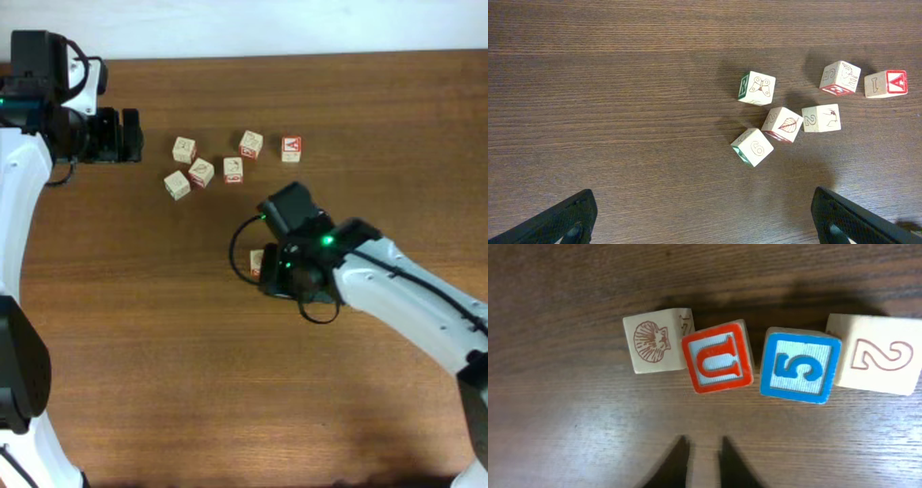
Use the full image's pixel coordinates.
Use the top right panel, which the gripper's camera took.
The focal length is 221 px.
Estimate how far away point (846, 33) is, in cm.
30.0
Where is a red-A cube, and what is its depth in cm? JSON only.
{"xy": [886, 83], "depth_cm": 27.0}
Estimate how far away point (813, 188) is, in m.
0.279
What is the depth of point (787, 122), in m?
0.243
